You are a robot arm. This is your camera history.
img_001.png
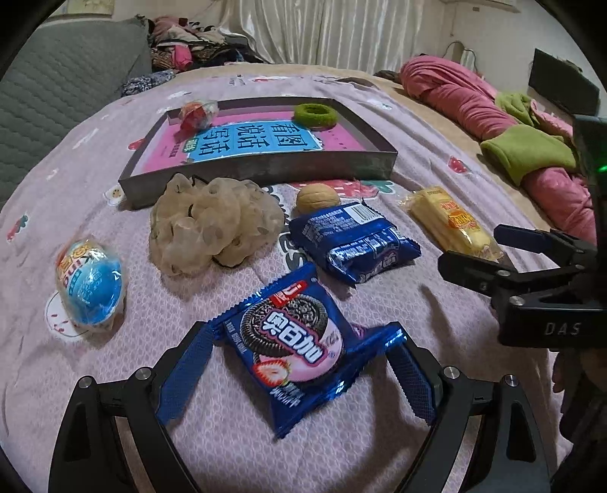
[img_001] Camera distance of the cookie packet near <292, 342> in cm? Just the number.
9.8
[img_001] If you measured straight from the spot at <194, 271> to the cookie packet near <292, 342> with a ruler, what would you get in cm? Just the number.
8.6
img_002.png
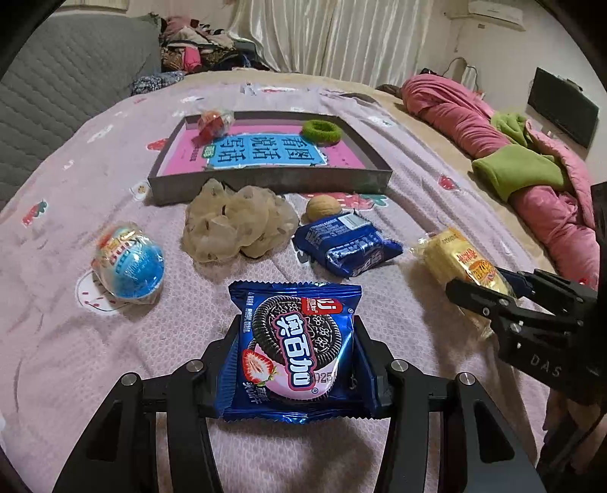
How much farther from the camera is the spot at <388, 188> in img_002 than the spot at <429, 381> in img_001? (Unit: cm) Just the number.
23.2
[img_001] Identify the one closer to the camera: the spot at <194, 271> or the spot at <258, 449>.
spot at <258, 449>
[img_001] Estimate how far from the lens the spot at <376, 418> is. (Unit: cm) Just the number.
9.0
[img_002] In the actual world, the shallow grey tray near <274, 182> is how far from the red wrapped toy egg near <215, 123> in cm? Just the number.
17.2
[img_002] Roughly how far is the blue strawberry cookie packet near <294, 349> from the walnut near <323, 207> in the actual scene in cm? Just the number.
15.2
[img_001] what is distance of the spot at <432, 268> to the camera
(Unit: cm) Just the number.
15.5
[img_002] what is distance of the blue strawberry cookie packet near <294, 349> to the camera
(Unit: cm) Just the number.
9.5
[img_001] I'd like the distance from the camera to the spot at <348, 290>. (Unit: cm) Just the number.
14.0
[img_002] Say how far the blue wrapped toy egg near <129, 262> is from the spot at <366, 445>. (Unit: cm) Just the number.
18.3
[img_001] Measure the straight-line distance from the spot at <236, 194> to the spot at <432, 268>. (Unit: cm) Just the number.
14.6
